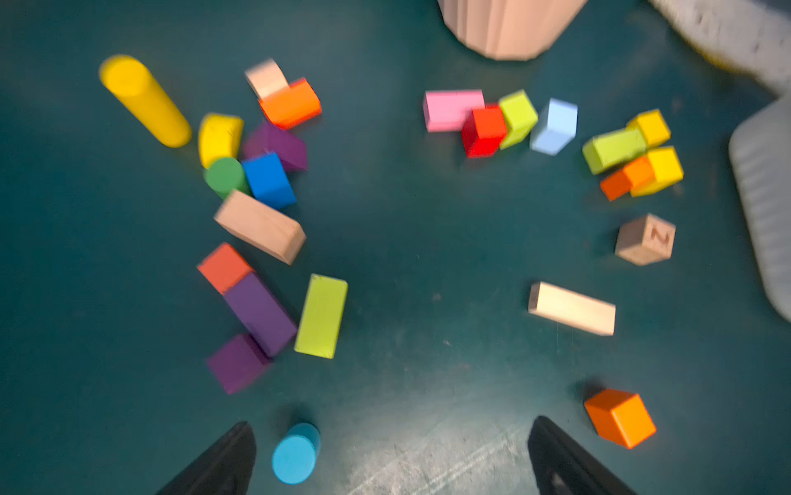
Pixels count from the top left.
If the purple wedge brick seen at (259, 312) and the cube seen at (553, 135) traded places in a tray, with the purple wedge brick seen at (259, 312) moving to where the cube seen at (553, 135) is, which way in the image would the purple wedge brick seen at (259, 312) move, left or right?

right

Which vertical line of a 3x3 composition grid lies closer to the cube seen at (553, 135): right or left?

right

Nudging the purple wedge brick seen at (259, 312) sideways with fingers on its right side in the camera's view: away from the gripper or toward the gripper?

away from the gripper

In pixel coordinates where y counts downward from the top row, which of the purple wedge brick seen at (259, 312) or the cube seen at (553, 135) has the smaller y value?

the cube

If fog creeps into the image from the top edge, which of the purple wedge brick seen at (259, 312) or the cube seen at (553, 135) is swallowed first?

the cube

